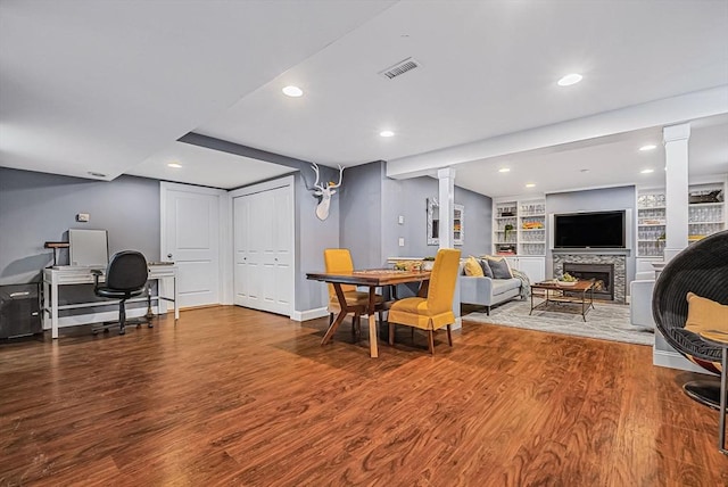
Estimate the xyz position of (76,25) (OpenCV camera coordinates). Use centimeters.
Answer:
(-127, -97, 151)

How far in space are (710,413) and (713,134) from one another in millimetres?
3466

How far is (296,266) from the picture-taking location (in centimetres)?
492

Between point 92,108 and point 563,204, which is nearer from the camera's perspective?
point 92,108

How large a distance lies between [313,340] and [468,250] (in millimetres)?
4829

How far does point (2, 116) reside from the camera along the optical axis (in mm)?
2521

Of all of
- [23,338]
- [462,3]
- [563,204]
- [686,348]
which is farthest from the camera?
[563,204]

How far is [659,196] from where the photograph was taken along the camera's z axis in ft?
22.1

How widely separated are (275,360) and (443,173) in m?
3.10

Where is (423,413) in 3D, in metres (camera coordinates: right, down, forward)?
(0.37, 1.07, 2.13)

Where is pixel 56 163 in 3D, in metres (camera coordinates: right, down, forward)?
(-3.53, -0.92, 3.89)

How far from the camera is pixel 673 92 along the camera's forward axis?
2.82m

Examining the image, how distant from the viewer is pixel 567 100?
297 centimetres

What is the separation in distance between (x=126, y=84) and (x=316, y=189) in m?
3.09

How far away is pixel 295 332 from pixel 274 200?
2.21 m

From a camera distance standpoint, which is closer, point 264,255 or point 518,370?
point 518,370

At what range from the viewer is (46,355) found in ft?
11.0

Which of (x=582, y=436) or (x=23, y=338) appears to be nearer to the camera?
(x=582, y=436)

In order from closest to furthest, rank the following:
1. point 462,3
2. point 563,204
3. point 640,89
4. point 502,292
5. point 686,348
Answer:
point 462,3
point 686,348
point 640,89
point 502,292
point 563,204

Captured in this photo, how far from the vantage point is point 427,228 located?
19.9 feet

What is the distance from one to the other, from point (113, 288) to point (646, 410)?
526cm

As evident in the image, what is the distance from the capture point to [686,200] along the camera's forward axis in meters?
2.86

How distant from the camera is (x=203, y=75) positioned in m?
1.96
